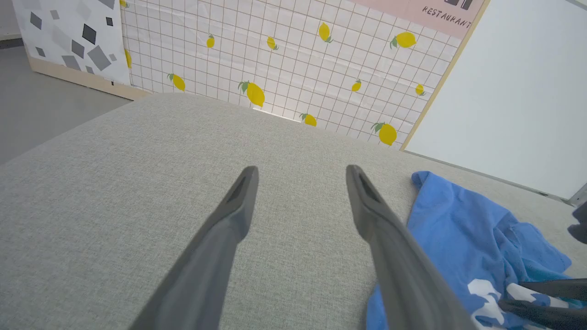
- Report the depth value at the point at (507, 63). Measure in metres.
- 0.882 metres
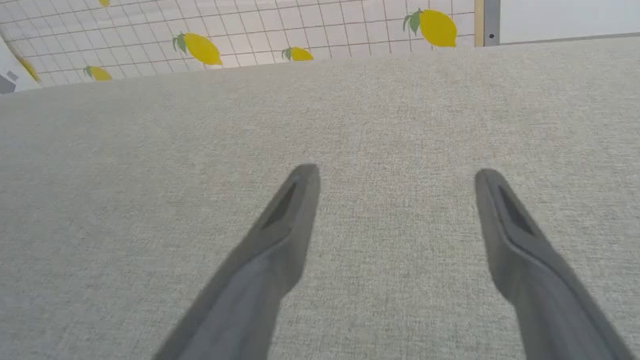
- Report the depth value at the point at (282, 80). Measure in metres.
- 0.380 metres
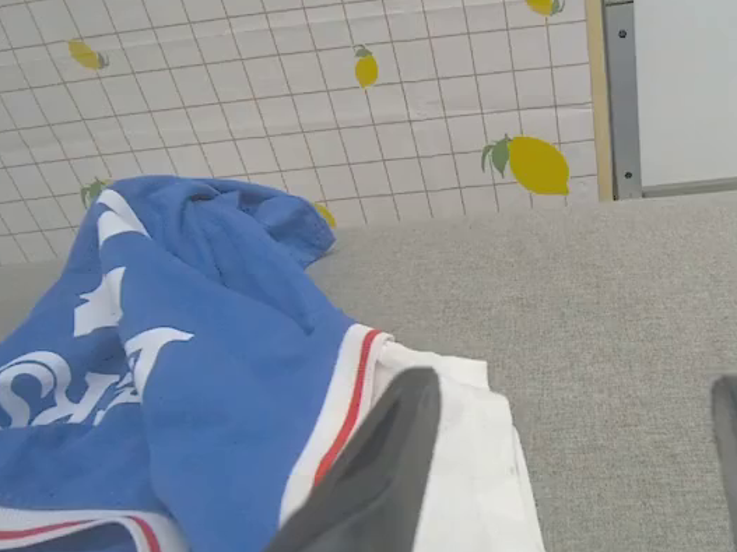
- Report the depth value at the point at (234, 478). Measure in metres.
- 0.260 metres
